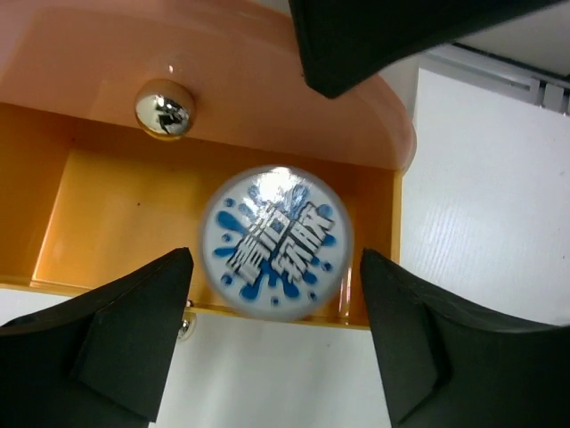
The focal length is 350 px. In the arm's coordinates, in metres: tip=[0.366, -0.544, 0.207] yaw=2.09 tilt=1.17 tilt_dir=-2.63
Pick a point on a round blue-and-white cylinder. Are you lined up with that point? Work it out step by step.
Round blue-and-white cylinder: pixel (273, 242)
Where the gripper would land if it went straight down: (273, 263)
Gap right in the picture ≈ 0.000 m
Gap up in the picture ≈ 0.010 m
Picture right, in the arm's axes = (cos(yaw), sin(yaw)) = (cos(2.09), sin(2.09)) = (-0.496, 0.868)
Picture up, in the arm's axes = (-sin(yaw), cos(yaw)) = (-0.868, -0.496)
Move = gap right × picture right + gap up × picture up = 0.000 × (-0.496, 0.868) + 0.010 × (-0.868, -0.496) = (-0.009, -0.005) m
Target = tip + move = (0.366, -0.544) + (-0.009, -0.005) = (0.357, -0.549) m
Distance to move = √((-0.009)² + (-0.005)²) = 0.010 m
Lined up (within 0.02 m)? 0.010 < 0.02, so yes
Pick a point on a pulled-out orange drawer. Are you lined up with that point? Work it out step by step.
Pulled-out orange drawer: pixel (107, 223)
Where the gripper would land if it went straight down: (273, 263)
Gap right in the picture ≈ -0.113 m
Gap up in the picture ≈ 0.037 m
Picture right, in the arm's axes = (cos(yaw), sin(yaw)) = (cos(2.09), sin(2.09)) = (-0.496, 0.868)
Picture up, in the arm's axes = (-sin(yaw), cos(yaw)) = (-0.868, -0.496)
Move = gap right × picture right + gap up × picture up = -0.113 × (-0.496, 0.868) + 0.037 × (-0.868, -0.496) = (0.024, -0.116) m
Target = tip + move = (0.366, -0.544) + (0.024, -0.116) = (0.390, -0.660) m
Distance to move = √(0.024² + (-0.116)²) = 0.118 m
Lined up (within 0.02 m)? 0.118 ≥ 0.02, so no
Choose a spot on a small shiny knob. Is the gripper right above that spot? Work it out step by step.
Small shiny knob: pixel (164, 108)
Where the gripper would land if it went straight down: (273, 263)
Gap right in the picture ≈ -0.039 m
Gap up in the picture ≈ 0.049 m
Picture right, in the arm's axes = (cos(yaw), sin(yaw)) = (cos(2.09), sin(2.09)) = (-0.496, 0.868)
Picture up, in the arm's axes = (-sin(yaw), cos(yaw)) = (-0.868, -0.496)
Move = gap right × picture right + gap up × picture up = -0.039 × (-0.496, 0.868) + 0.049 × (-0.868, -0.496) = (-0.023, -0.058) m
Target = tip + move = (0.366, -0.544) + (-0.023, -0.058) = (0.343, -0.602) m
Distance to move = √((-0.023)² + (-0.058)²) = 0.062 m
Lined up (within 0.02 m)? 0.062 ≥ 0.02, so no
